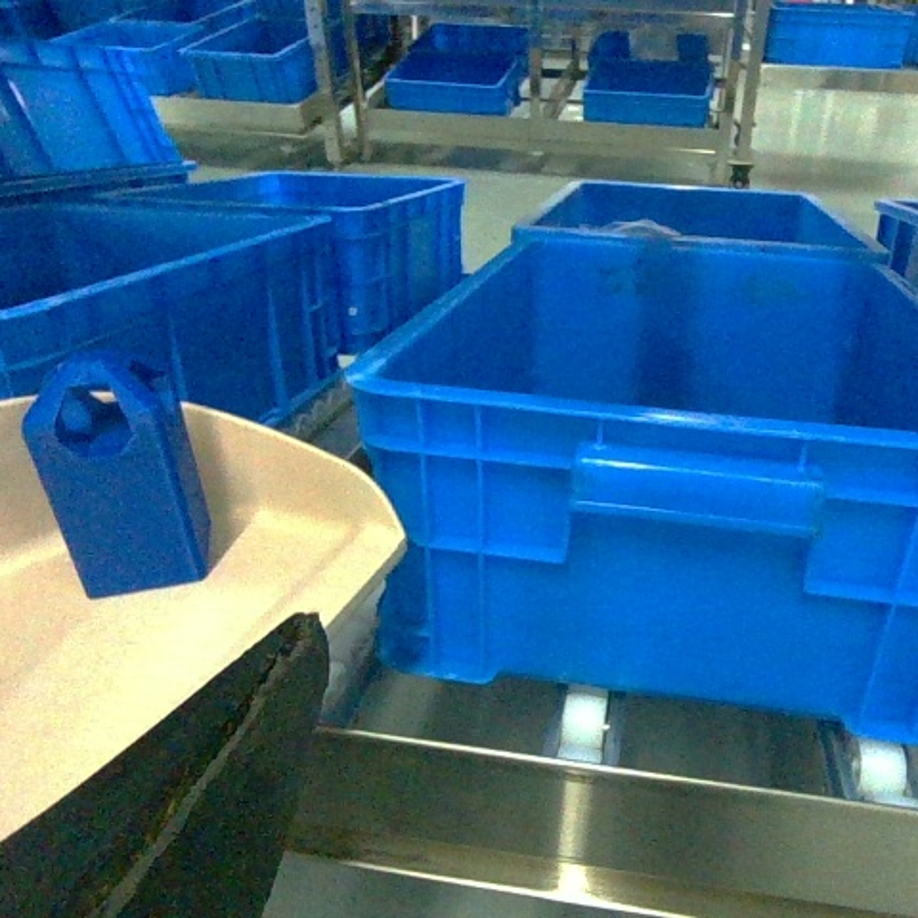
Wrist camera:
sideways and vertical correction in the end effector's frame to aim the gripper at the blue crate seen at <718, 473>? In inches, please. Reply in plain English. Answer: Move the gripper 2 inches to the right and 3 inches down.
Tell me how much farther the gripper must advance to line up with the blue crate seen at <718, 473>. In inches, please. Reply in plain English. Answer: Looks like 8 inches.
